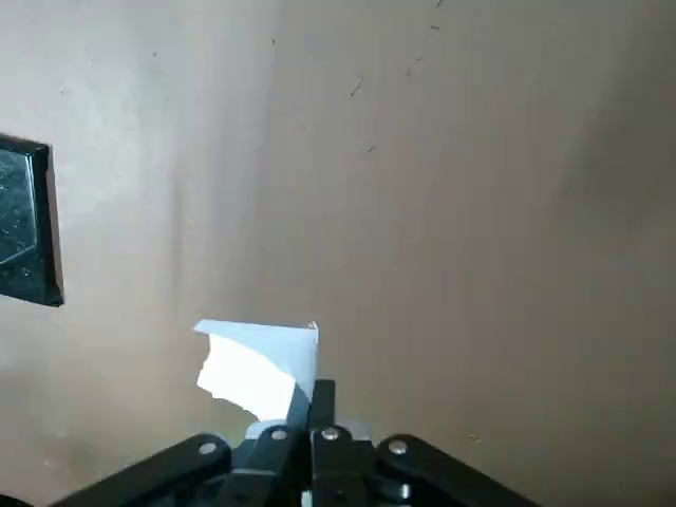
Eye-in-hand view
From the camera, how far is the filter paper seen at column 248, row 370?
16.2 centimeters
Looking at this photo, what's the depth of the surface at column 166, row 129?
41.2 centimeters
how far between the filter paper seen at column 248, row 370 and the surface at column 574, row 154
36.7 centimeters
